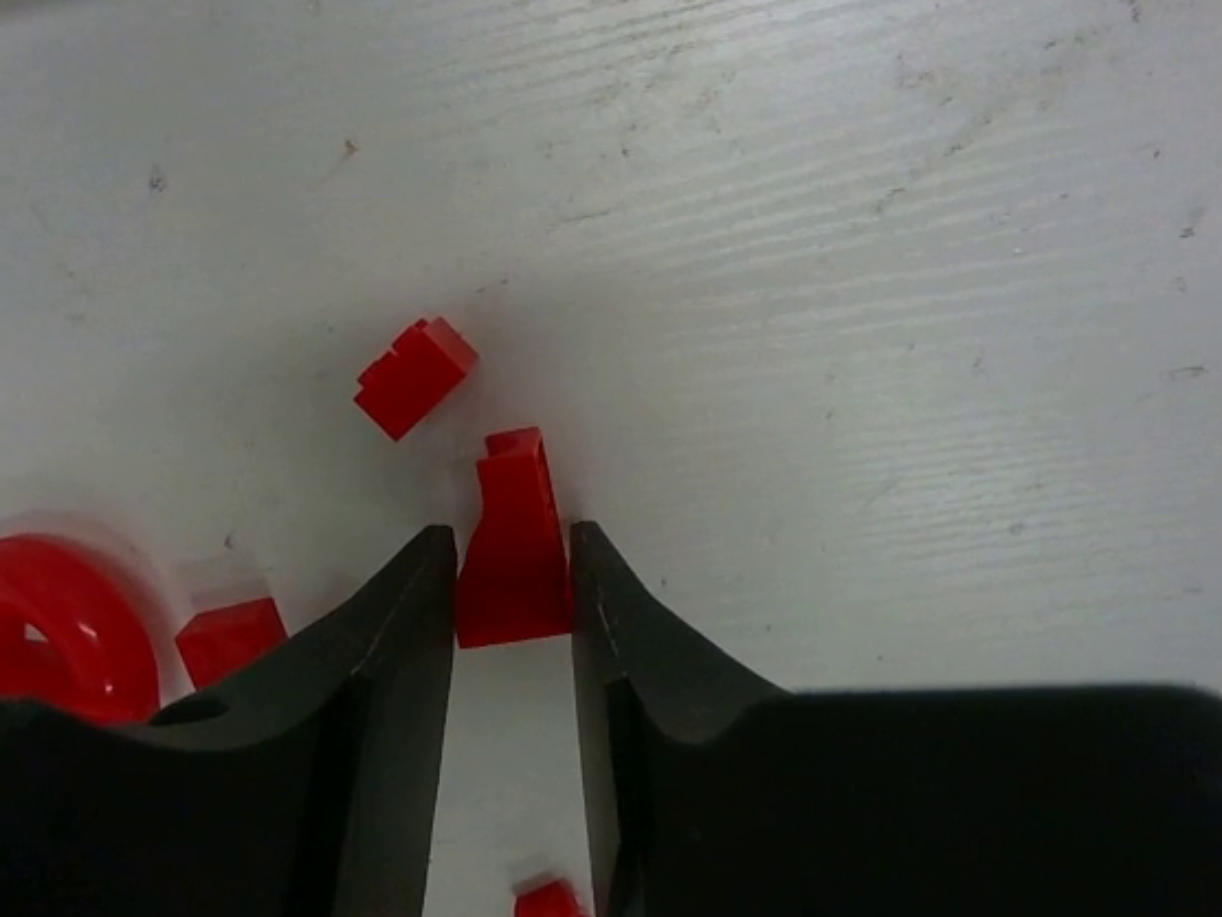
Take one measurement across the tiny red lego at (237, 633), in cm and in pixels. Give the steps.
True size ≈ 1.8 cm
Edge pixels: (182, 661), (278, 613)
Apparent size = √((278 - 182)² + (661 - 613)²) = 107 px
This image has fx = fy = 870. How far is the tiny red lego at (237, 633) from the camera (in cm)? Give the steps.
Distance from the camera = focal length × true size / apparent size = 870 × 1.8 / 107 = 14.6 cm
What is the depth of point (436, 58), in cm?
13.5
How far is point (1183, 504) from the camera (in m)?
0.148
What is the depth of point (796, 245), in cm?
14.0
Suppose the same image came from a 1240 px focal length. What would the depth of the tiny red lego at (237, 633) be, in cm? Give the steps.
Distance from the camera = focal length × true size / apparent size = 1240 × 1.8 / 107 = 20.9 cm
